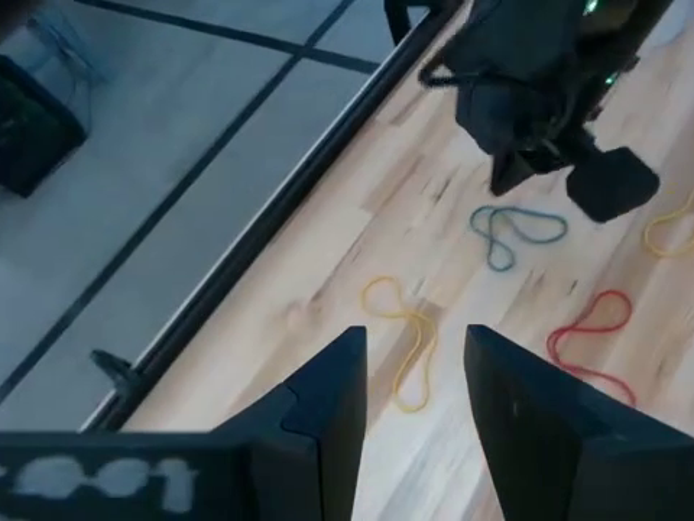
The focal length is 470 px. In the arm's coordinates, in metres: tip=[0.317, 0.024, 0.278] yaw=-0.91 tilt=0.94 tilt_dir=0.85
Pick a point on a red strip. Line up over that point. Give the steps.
Red strip: at (574, 326)
Where the gripper would land: (493, 495)
Gap right in the image ≈ 0.083 m
Gap up in the image ≈ 0.123 m
Image right, in the arm's axes = (cos(yaw), sin(yaw)) = (cos(-0.91), sin(-0.91)) = (0.614, -0.790)
Image up, in the arm's axes = (-sin(yaw), cos(yaw)) = (0.790, 0.614)
Move = gap right · image right + gap up · image up = 0.083 · (0.614, -0.790) + 0.123 · (0.790, 0.614) = (0.148, 0.010) m
New position = tip + move = (0.317, 0.024) + (0.148, 0.010) = (0.465, 0.034) m
Length of the move = √(0.148² + 0.010²) = 0.148 m
Lined up before moving (within 0.02 m)? 0.148 ≥ 0.02, so no
